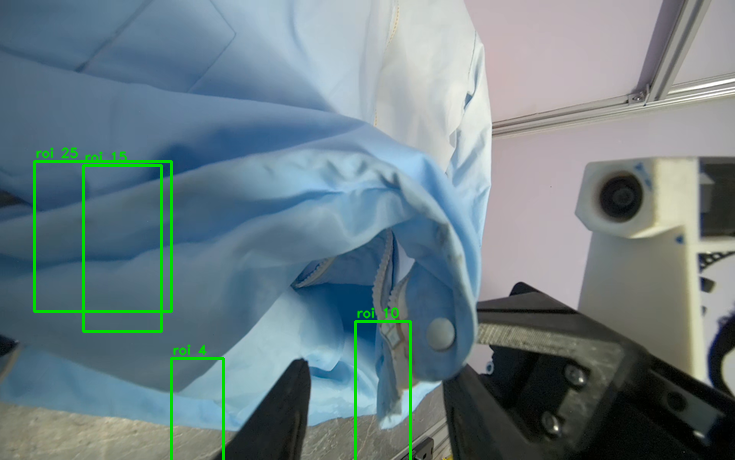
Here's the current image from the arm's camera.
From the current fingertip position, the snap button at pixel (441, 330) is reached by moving 2.4 cm to the right, 2.0 cm up and 0.1 cm forward.
